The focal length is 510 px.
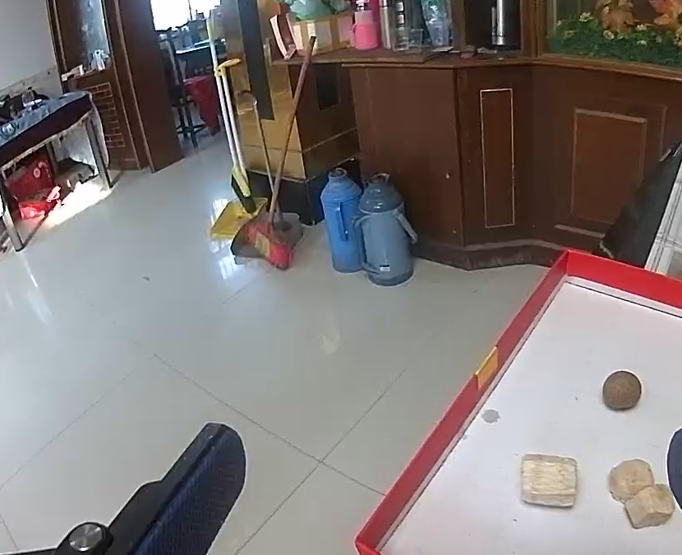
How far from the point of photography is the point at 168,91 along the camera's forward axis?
341.4cm

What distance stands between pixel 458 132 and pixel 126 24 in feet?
8.941

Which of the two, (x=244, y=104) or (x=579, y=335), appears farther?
(x=244, y=104)

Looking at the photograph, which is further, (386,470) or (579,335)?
(386,470)

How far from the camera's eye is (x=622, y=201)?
4.551 feet

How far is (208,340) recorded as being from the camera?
5.634 ft

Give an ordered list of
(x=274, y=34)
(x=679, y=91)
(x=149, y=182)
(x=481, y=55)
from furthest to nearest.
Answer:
(x=149, y=182)
(x=274, y=34)
(x=481, y=55)
(x=679, y=91)

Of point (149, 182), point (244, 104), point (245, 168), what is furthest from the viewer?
point (149, 182)

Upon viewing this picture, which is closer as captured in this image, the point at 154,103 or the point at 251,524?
the point at 251,524

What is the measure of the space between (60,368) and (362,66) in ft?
5.153

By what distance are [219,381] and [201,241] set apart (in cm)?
101.3

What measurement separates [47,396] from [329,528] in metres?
1.214

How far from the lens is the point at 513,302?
5.185ft

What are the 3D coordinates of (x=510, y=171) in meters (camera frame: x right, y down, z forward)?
(0.545, -0.351, 1.566)

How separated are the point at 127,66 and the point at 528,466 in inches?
143.81

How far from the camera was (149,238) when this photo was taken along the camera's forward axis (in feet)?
8.367

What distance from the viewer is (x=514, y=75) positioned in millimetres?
1388

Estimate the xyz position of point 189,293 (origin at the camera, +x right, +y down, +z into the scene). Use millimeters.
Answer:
(-620, 65, 1999)

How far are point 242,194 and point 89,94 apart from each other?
1.877m

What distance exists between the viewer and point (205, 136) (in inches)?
153.82

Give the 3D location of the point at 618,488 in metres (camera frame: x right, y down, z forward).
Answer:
(0.129, 0.104, 0.203)

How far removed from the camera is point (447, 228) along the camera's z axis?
171.6 centimetres

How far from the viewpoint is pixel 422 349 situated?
1.488 m
